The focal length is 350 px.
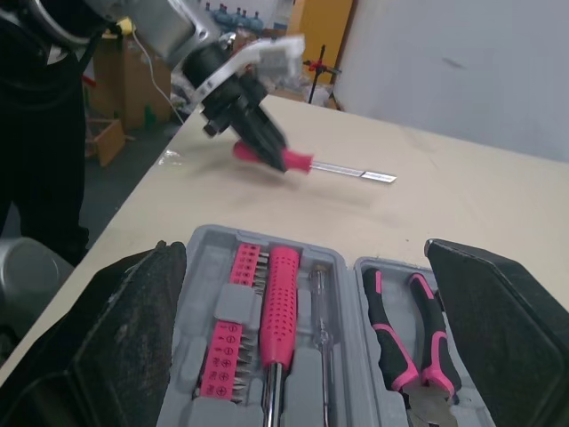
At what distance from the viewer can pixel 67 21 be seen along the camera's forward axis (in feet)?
0.937

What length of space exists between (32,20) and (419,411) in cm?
38.5

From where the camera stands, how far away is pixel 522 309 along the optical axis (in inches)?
2.48

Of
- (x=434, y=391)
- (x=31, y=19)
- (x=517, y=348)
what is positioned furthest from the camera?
(x=31, y=19)

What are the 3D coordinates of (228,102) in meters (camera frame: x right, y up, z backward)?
(-0.054, 0.105, -0.329)

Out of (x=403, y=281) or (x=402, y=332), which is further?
(x=403, y=281)

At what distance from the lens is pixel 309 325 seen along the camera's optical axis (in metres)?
0.227

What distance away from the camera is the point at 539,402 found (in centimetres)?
5.9

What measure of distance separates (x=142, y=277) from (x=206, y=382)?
0.130 meters

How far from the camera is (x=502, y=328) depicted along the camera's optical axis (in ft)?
0.222

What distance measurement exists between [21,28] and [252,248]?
0.250m

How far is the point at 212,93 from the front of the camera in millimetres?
326

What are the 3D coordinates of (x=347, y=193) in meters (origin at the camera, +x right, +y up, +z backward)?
(0.070, 0.024, -0.405)

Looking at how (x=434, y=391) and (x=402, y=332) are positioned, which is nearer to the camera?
(x=434, y=391)

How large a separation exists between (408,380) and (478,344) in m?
0.144

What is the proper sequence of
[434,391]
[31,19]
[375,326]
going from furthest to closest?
[31,19] > [375,326] > [434,391]

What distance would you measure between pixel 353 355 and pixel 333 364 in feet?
0.043

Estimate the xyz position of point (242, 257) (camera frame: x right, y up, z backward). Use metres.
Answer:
(-0.032, -0.032, -0.257)

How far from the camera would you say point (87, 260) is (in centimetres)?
24.3

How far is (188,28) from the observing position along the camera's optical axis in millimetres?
311

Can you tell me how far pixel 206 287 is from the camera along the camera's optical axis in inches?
9.46

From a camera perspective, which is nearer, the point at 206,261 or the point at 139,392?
the point at 139,392

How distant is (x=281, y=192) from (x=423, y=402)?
236 mm
